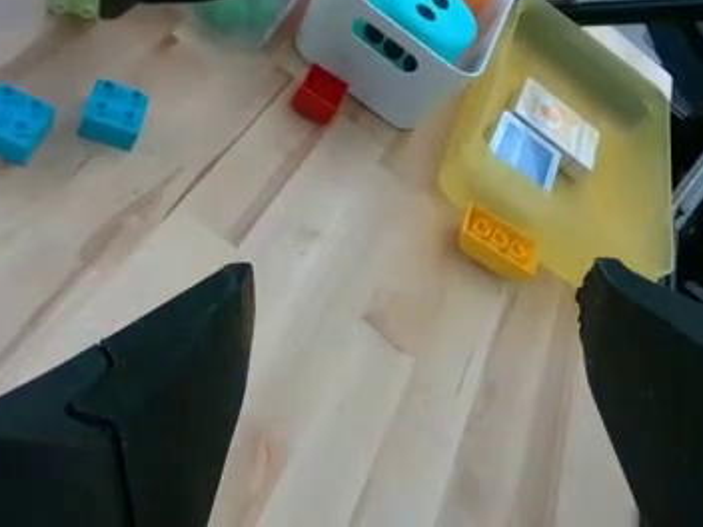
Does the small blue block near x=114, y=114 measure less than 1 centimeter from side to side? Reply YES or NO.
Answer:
NO
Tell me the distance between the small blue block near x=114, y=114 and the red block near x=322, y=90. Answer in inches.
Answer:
6.0 inches
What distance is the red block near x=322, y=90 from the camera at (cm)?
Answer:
47.2 centimeters
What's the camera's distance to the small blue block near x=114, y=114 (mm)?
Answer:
375 millimeters
